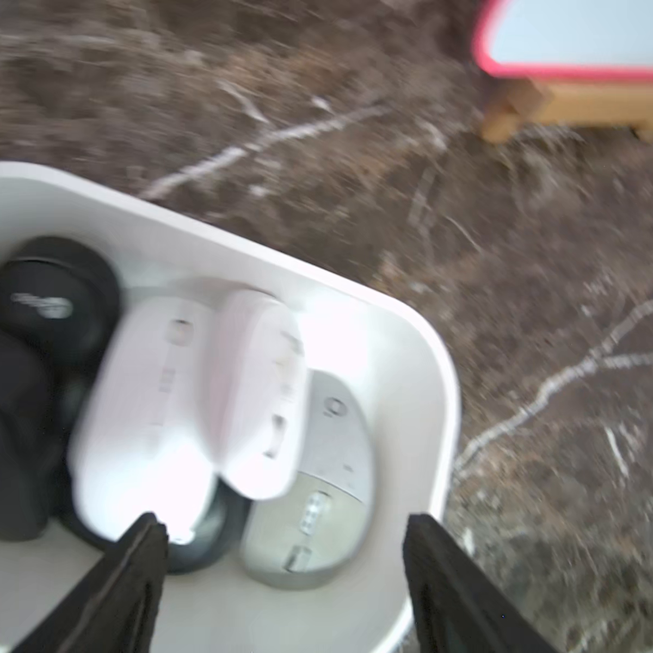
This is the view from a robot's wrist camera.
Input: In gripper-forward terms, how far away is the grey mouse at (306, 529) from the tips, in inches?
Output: That'd be 2.6 inches.
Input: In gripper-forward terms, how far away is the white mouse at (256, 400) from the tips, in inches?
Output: That'd be 2.7 inches.
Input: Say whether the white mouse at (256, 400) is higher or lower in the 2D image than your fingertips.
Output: In the 2D image, the white mouse at (256, 400) appears higher than the fingertips.
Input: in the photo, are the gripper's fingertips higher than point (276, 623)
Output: Yes.
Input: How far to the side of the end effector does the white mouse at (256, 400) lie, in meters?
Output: I'd say 0.013 meters to the left.
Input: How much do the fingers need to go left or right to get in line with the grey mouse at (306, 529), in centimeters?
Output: 1.1 centimeters to the right.
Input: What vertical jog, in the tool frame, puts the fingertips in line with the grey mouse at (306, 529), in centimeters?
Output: Shift 9.2 centimeters down.
